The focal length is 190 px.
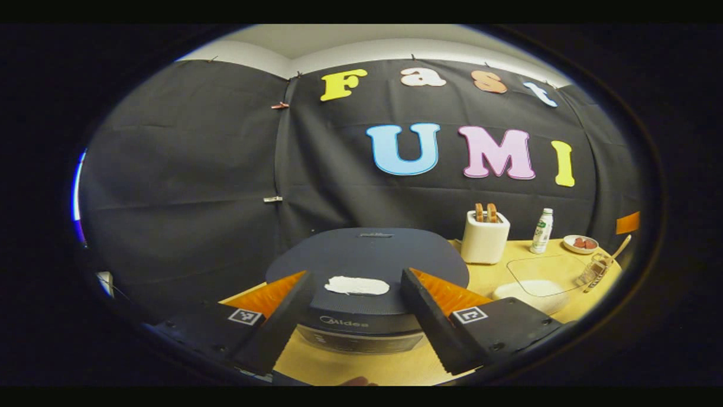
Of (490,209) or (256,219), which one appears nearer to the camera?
(490,209)

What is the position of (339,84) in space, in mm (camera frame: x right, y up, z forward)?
(-112, 723, 820)

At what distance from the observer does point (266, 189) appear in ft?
3.069

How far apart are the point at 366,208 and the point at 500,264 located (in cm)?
62.8

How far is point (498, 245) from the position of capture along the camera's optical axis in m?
0.455

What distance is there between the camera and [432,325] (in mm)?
79

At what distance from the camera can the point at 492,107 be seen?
623 millimetres

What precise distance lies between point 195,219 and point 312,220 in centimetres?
61.7

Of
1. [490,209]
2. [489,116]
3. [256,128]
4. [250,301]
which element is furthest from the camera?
[256,128]

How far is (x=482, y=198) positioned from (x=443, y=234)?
10.27 inches

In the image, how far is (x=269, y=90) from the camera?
2.780ft

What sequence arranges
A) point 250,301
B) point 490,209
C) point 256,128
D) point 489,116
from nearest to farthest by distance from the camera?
point 250,301 → point 490,209 → point 489,116 → point 256,128

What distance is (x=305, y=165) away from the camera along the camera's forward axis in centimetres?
95.3

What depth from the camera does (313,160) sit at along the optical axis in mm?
916

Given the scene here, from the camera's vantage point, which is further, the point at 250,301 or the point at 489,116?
the point at 489,116

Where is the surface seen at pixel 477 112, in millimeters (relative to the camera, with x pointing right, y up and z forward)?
(542, 482, 657)

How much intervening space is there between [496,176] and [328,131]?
2.755ft

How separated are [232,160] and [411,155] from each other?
33.78 inches

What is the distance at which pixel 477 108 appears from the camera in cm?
65.4

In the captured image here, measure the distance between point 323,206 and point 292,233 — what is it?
10.65 inches

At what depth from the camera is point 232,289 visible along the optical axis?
71.6cm

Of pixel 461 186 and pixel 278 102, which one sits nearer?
pixel 461 186

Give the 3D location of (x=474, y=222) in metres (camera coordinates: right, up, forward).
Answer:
(0.342, -0.062, 0.496)
